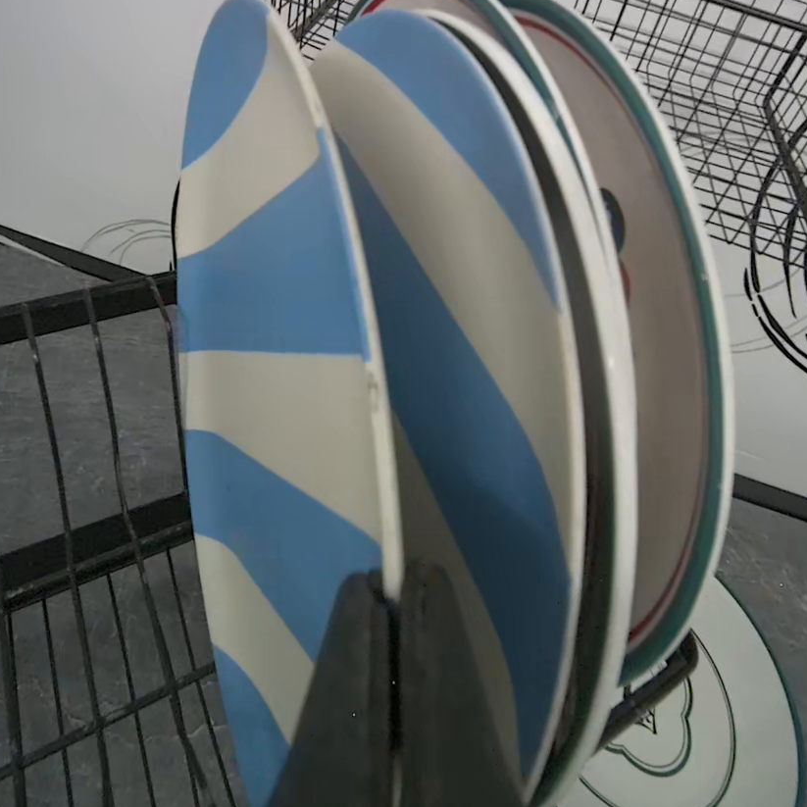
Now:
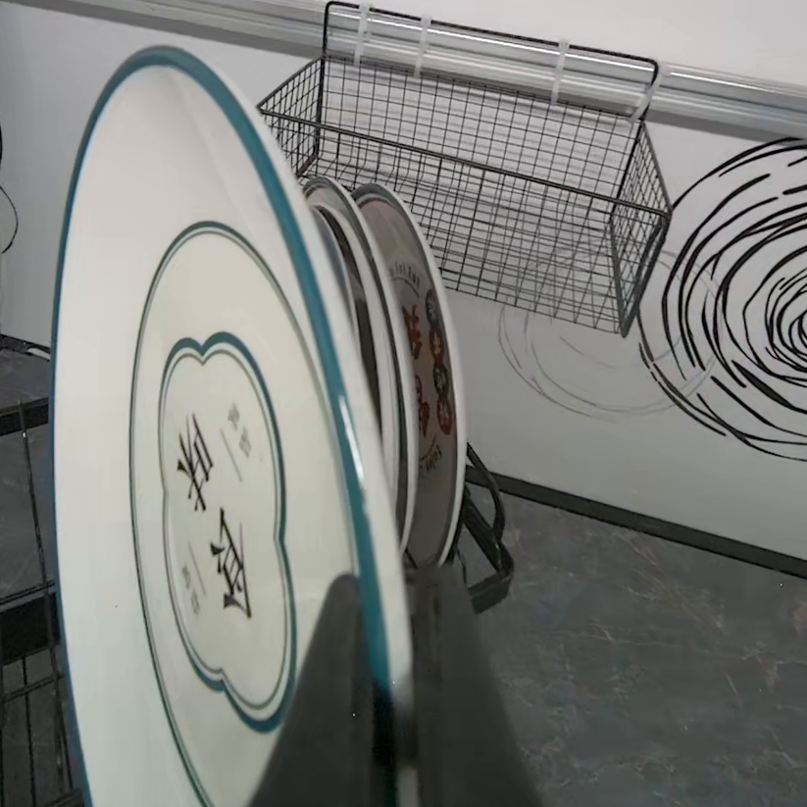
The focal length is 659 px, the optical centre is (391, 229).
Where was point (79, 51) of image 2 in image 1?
out of view
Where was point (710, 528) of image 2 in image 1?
[783, 483]
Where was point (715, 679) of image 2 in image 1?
[806, 677]
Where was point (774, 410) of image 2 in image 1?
out of view
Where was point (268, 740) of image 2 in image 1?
out of view
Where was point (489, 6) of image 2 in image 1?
out of view
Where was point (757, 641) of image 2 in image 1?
out of view
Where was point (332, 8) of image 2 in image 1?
out of view
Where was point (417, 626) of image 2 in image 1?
on the gripper
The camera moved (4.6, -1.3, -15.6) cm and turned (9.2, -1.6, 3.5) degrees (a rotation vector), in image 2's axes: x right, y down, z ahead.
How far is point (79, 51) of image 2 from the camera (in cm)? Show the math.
Match in image 1: out of view, so can't triangulate
Depth by eye: about 65.2 cm
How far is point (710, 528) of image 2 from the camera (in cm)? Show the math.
Match in image 1: (783, 483)
Lens distortion: small, but non-square pixels can throw off triangulation
Depth by eye: about 69.9 cm
